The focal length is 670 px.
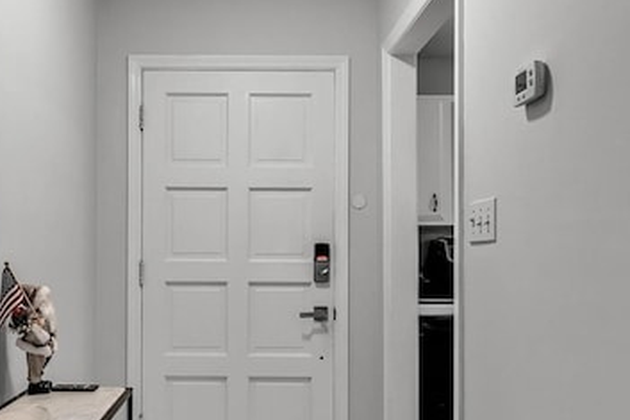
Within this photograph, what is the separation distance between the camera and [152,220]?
322cm

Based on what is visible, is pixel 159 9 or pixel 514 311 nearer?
pixel 514 311

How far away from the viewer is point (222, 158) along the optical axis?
329 centimetres

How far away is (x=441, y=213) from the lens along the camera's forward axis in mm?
4032

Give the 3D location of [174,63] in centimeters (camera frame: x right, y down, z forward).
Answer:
(-69, -71, 328)

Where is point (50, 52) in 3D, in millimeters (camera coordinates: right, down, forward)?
(-972, -577, 2428)

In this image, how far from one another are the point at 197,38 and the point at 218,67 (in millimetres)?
175

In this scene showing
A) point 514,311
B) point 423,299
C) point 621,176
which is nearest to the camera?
point 621,176

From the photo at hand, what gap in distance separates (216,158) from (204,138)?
116mm

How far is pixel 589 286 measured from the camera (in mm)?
1354

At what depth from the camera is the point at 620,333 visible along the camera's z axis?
1.24 metres

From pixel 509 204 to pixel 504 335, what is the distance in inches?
13.1

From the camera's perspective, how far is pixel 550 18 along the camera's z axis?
1546 millimetres

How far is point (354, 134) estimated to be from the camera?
3.33 metres

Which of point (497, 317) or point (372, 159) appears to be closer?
point (497, 317)

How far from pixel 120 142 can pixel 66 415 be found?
1.84 meters

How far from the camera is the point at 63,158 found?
258 cm

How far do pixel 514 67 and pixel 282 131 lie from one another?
1.70 meters

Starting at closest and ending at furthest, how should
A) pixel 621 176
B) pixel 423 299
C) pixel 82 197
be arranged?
pixel 621 176 → pixel 82 197 → pixel 423 299

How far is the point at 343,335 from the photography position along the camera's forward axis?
3.26 metres

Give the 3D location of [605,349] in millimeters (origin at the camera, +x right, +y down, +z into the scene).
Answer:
(531, 259, 1285)

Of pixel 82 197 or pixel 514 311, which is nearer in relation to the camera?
pixel 514 311

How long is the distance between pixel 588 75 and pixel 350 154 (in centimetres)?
197
